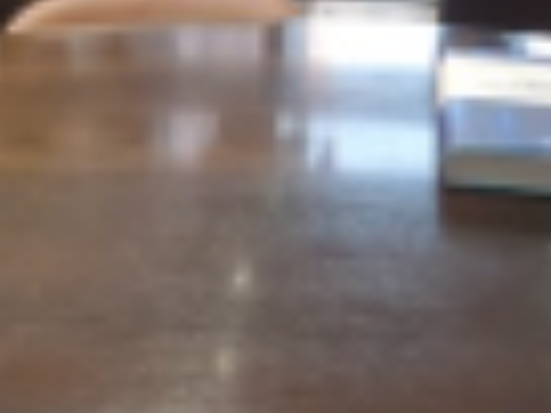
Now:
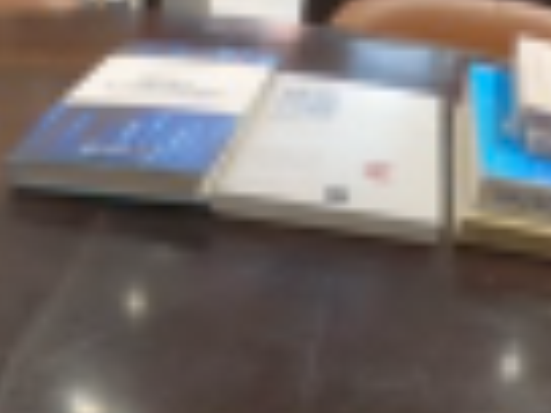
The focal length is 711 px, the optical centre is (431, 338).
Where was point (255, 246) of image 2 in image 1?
out of view
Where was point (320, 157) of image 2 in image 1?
out of view
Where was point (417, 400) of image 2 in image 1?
out of view
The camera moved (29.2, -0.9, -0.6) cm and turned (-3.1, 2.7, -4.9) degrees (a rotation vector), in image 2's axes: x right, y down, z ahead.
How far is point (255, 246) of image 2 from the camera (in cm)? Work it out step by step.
In image 1: out of view, so can't triangulate
Depth by eye ≈ 42.1 cm
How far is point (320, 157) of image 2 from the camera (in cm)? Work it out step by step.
In image 1: out of view, so can't triangulate
Depth by eye ≈ 48.1 cm
